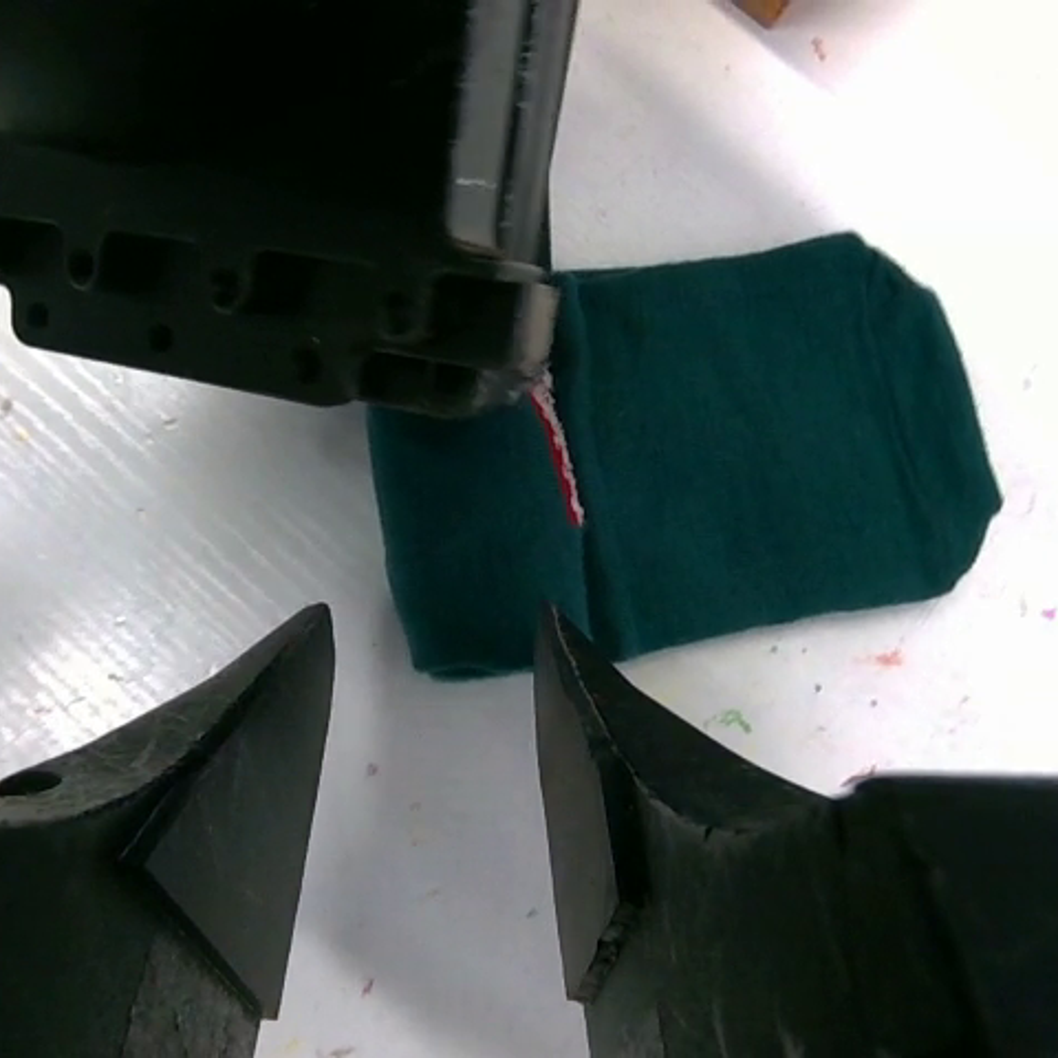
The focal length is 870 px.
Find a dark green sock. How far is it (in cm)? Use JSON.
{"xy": [763, 430], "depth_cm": 19.4}
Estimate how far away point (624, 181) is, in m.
0.202
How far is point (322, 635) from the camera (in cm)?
14.3
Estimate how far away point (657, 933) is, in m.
0.054
